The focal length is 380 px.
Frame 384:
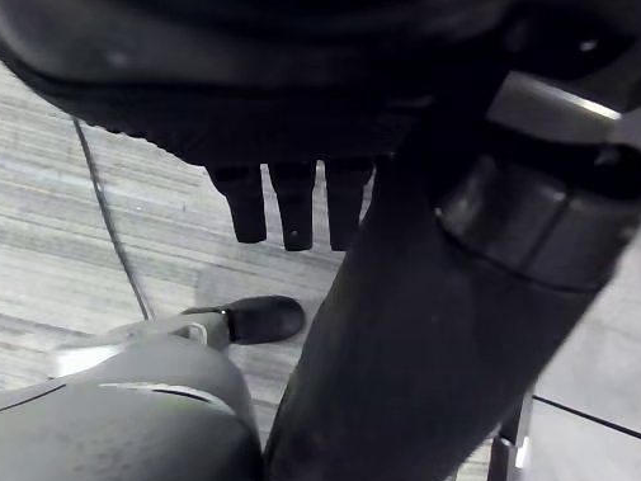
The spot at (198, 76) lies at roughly 5.5 centimeters from the camera.
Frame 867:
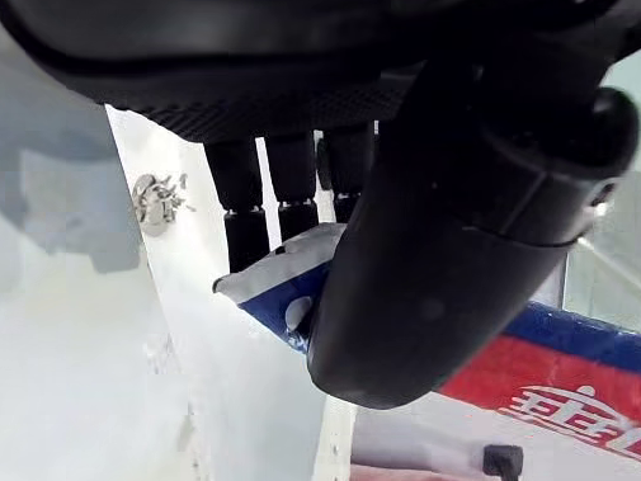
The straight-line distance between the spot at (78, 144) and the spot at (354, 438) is 71.5 centimeters.
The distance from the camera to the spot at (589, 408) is 8.4 centimeters.
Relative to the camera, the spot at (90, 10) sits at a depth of 4.7 centimeters.
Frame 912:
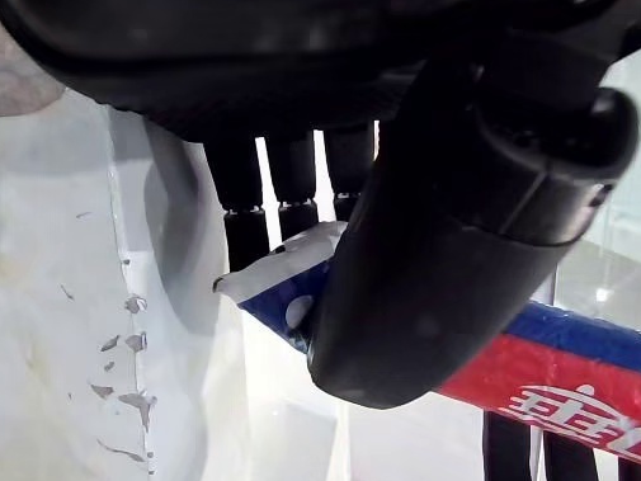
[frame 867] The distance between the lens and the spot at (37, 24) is 5.0 centimeters.
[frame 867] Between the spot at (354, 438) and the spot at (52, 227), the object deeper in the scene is the spot at (354, 438).
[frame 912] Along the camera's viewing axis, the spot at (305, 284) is 9.4 centimeters out.
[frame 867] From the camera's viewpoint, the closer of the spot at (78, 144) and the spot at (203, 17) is the spot at (203, 17).
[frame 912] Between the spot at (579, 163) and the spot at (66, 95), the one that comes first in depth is the spot at (579, 163).
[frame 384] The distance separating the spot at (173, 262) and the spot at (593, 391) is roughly 60.2 centimeters.
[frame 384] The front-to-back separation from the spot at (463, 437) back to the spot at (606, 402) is 37.2 centimeters.
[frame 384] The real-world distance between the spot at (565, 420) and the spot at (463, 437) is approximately 55.4 centimeters.
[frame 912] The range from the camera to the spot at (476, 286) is 4.8 centimeters.
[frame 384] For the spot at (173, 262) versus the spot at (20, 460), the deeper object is the spot at (173, 262).
